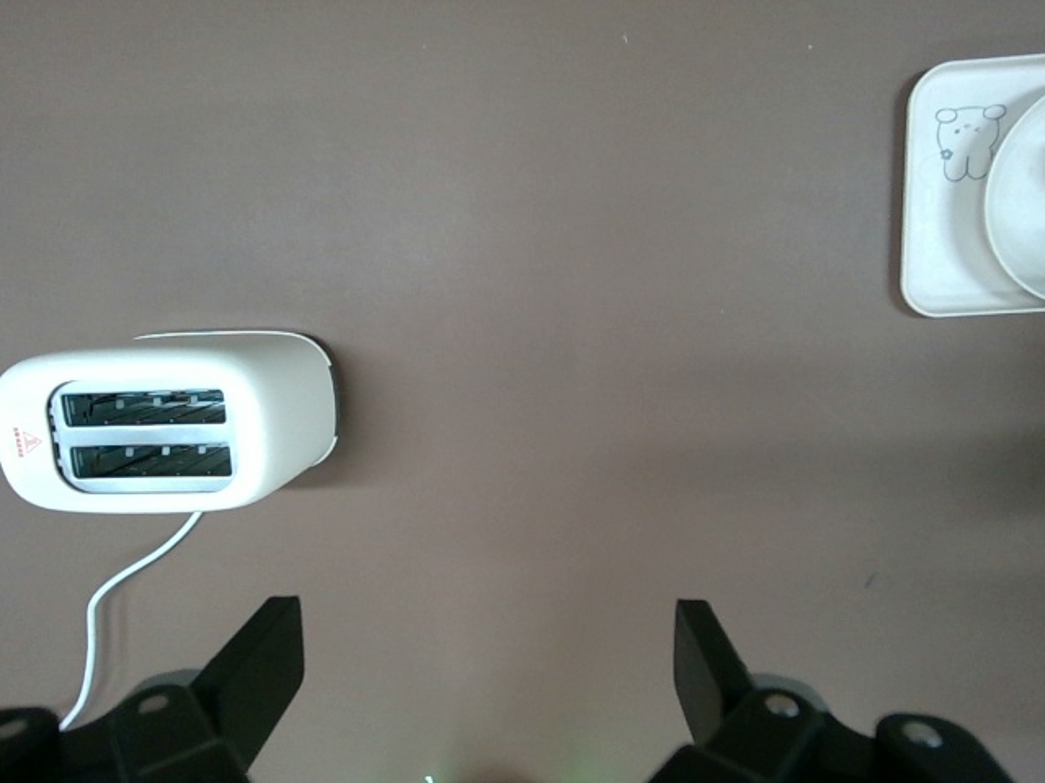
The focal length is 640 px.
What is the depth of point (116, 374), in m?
0.48
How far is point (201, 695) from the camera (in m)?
0.12
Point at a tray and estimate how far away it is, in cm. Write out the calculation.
Position in the image: (952, 276)
Edges: (973, 61), (973, 314)
Apparent size = 314 − 61 = 253 px
Actual size ≈ 22.3 cm
Depth = focal length × actual size ÷ apparent size = 640 × 22.3 ÷ 253 = 56.4 cm
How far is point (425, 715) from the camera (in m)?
0.69
